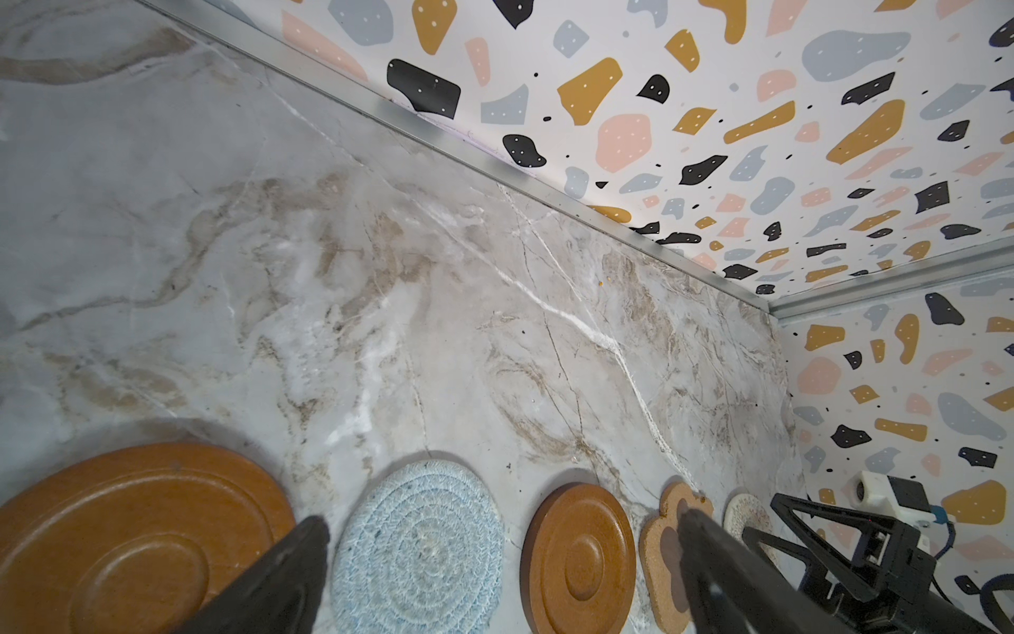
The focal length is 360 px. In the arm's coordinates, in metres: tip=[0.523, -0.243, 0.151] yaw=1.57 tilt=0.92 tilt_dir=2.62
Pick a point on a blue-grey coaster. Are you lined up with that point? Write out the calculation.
Blue-grey coaster: pixel (420, 549)
Spot straight below the gripper: (367, 495)
Error right in the picture ≈ 0.033 m
Error up in the picture ≈ -0.029 m
Picture right, in the arm's axes = (cos(yaw), sin(yaw)) = (cos(1.57), sin(1.57)) = (0.001, 1.000)
Picture up, in the arm's axes = (-sin(yaw), cos(yaw)) = (-1.000, 0.001)
Move = error right × picture right + error up × picture up = 0.033 × (0.001, 1.000) + (-0.029) × (-1.000, 0.001) = (0.029, 0.033) m
New position = tip + move = (0.523, -0.243) + (0.029, 0.033) = (0.552, -0.210) m
Distance to move = √(0.029² + 0.033²) = 0.044 m
Lined up (within 0.02 m)? 0.044 ≥ 0.02, so no
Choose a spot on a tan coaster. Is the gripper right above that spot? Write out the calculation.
Tan coaster: pixel (660, 542)
Spot straight below the gripper: (367, 495)
Error right in the picture ≈ 0.258 m
Error up in the picture ≈ -0.053 m
Picture right, in the arm's axes = (cos(yaw), sin(yaw)) = (cos(1.57), sin(1.57)) = (0.001, 1.000)
Picture up, in the arm's axes = (-sin(yaw), cos(yaw)) = (-1.000, 0.001)
Move = error right × picture right + error up × picture up = 0.258 × (0.001, 1.000) + (-0.053) × (-1.000, 0.001) = (0.053, 0.258) m
New position = tip + move = (0.523, -0.243) + (0.053, 0.258) = (0.576, 0.015) m
Distance to move = √(0.053² + 0.258²) = 0.263 m
Lined up (within 0.02 m)? 0.263 ≥ 0.02, so no
